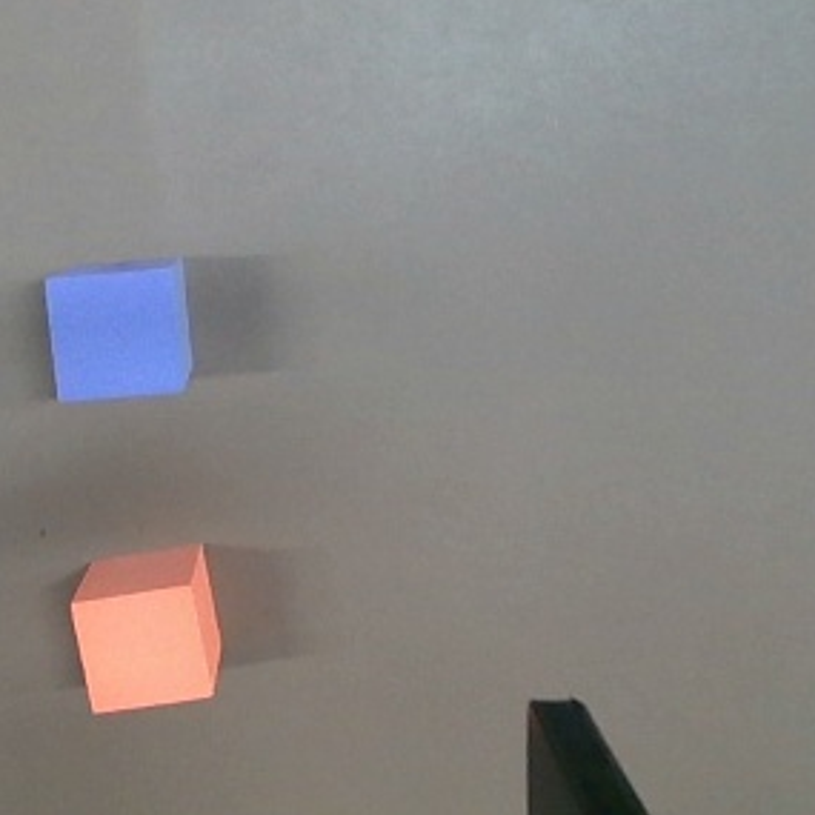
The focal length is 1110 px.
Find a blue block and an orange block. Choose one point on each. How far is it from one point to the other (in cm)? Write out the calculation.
Blue block: at (118, 321), depth ≈ 52.2 cm
Orange block: at (144, 616), depth ≈ 54.5 cm
Gap across the image ≈ 14.6 cm
Depth gap = 54.5 − 52.2 = 2.3 cm
Total distance = √(gap across the image² + depth gap²) = √(14.6² + 2.3²) = 14.8 cm
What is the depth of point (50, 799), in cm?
62.8
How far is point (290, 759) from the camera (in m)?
0.62
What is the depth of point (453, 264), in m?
0.57
